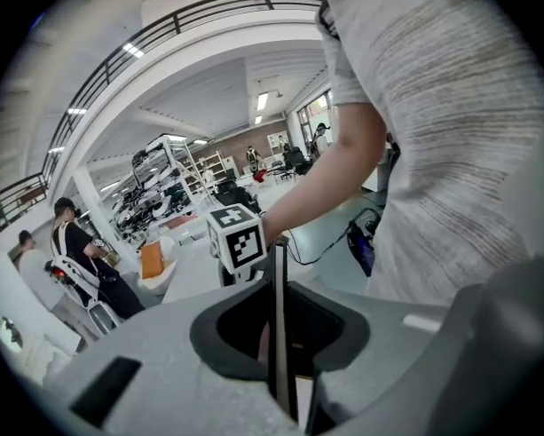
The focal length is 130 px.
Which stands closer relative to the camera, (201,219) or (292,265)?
(292,265)

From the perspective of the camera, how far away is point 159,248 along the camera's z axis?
1.685m

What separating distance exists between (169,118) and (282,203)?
3.852 meters

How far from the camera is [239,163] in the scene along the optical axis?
546.2 cm

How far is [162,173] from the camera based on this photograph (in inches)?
58.54

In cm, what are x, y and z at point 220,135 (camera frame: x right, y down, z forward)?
(-223.6, -353.0, 500.1)

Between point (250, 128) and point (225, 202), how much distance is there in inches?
178.09

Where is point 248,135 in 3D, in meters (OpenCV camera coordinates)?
(-1.045, -3.518, 5.114)

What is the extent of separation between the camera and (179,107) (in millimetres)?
2054

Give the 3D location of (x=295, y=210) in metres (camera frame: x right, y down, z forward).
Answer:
(0.040, -0.014, 0.228)

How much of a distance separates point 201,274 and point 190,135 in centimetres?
504.9

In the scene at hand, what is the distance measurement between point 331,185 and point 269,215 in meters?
0.120

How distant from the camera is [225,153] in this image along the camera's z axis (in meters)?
5.256

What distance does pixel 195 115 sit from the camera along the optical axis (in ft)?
9.351

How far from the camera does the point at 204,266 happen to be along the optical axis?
0.600m

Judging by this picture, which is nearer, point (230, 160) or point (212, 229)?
point (212, 229)

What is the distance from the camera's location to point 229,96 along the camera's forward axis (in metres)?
2.555

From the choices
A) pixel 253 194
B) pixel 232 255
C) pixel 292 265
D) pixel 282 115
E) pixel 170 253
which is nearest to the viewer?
pixel 232 255

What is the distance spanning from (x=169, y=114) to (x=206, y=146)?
3.090m

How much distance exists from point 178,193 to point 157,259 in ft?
3.483

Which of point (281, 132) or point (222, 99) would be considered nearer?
point (222, 99)

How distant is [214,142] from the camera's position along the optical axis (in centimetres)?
502.9

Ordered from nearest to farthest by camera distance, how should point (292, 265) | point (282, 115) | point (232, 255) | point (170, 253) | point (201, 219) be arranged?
point (232, 255) < point (292, 265) < point (170, 253) < point (201, 219) < point (282, 115)
